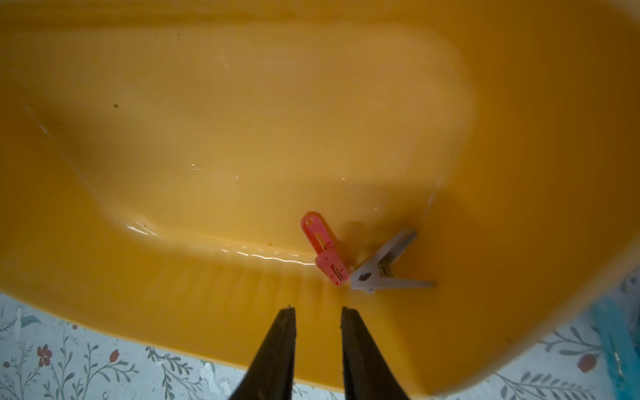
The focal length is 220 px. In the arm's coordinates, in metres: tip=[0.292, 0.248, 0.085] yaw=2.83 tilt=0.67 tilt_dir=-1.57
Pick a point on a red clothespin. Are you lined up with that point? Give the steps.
Red clothespin: pixel (323, 248)
Where the gripper would land if lowered straight down: (338, 291)
Offset right in the image ≈ -0.009 m
Offset up in the image ≈ 0.027 m
Image right, in the arm's axes = (cos(yaw), sin(yaw)) = (cos(2.83), sin(2.83)) = (-0.952, 0.307)
Image up, in the arm's axes = (-sin(yaw), cos(yaw)) = (-0.307, -0.952)
Move = offset right × image right + offset up × image up = -0.009 × (-0.952, 0.307) + 0.027 × (-0.307, -0.952) = (0.000, -0.028) m
New position = tip + move = (0.292, 0.248) + (0.000, -0.028) = (0.292, 0.220) m
Length of the move = √(0.000² + (-0.028)²) = 0.028 m
Lined up (within 0.02 m)? 0.028 ≥ 0.02, so no
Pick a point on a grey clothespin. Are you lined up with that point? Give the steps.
Grey clothespin: pixel (384, 266)
Where the gripper would land if lowered straight down: (338, 291)
Offset right in the image ≈ 0.029 m
Offset up in the image ≈ 0.018 m
Image right, in the arm's axes = (cos(yaw), sin(yaw)) = (cos(2.83), sin(2.83)) = (-0.952, 0.307)
Image up, in the arm's axes = (-sin(yaw), cos(yaw)) = (-0.307, -0.952)
Move = offset right × image right + offset up × image up = 0.029 × (-0.952, 0.307) + 0.018 × (-0.307, -0.952) = (-0.033, -0.008) m
New position = tip + move = (0.292, 0.248) + (-0.033, -0.008) = (0.259, 0.240) m
Length of the move = √((-0.033)² + (-0.008)²) = 0.034 m
Lined up (within 0.02 m)? 0.034 ≥ 0.02, so no
